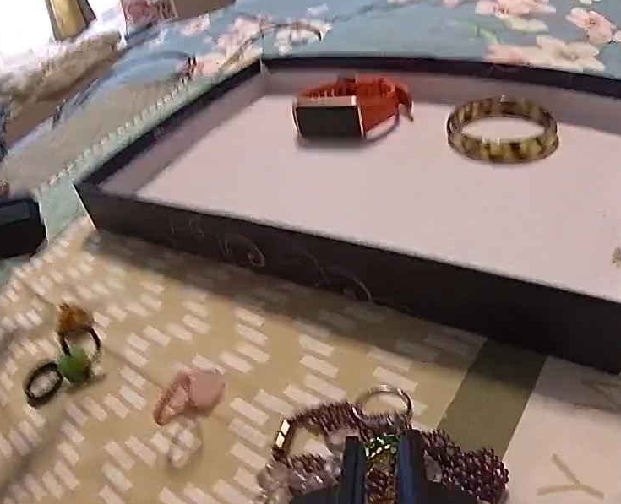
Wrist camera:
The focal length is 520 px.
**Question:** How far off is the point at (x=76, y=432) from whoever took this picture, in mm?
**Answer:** Around 186 mm

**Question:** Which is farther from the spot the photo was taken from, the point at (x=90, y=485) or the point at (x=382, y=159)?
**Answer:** The point at (x=382, y=159)

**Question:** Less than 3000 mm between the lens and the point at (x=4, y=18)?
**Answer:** Yes

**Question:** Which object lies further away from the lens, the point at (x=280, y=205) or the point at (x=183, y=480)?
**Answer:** The point at (x=280, y=205)

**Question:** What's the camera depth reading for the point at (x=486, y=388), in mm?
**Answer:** Around 156 mm

